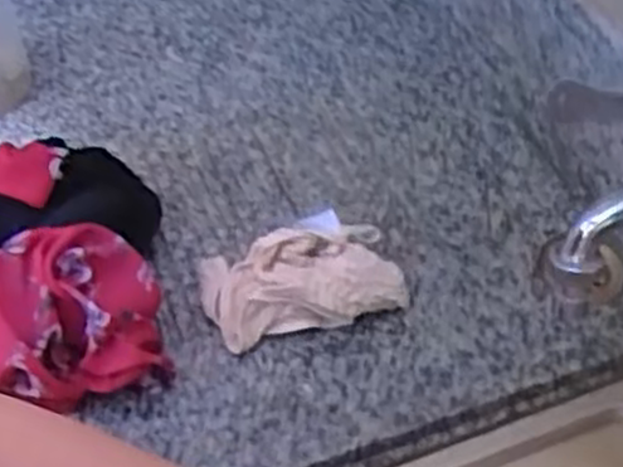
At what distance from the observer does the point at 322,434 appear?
660 mm

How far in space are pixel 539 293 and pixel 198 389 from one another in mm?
283

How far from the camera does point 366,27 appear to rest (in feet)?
3.331

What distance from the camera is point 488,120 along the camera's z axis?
91.0 centimetres

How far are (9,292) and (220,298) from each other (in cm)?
16.3

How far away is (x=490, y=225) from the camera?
813mm

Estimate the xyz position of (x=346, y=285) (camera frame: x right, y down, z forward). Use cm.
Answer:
(2.7, 3.9, 71.2)

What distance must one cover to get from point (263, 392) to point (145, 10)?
0.513 meters

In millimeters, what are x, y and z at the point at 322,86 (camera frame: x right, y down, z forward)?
(11, -149, 950)

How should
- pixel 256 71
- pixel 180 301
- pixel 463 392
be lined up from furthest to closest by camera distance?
pixel 256 71 → pixel 180 301 → pixel 463 392

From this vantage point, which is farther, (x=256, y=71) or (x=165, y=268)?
(x=256, y=71)

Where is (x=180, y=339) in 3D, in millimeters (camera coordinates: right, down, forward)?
(-101, 82, 736)

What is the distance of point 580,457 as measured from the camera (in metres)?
0.674

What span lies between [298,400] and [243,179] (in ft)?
0.781

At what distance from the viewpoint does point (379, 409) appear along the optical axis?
67.6 cm

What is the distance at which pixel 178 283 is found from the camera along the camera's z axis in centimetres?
77.2

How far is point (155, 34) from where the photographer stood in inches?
39.44

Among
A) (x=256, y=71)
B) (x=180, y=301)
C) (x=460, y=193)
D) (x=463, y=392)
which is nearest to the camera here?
(x=463, y=392)

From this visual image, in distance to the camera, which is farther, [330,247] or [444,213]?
[444,213]

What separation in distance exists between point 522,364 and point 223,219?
0.286 meters

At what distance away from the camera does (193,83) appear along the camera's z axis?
0.945 m

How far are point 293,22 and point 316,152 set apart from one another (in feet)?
0.703

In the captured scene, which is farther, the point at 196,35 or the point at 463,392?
the point at 196,35
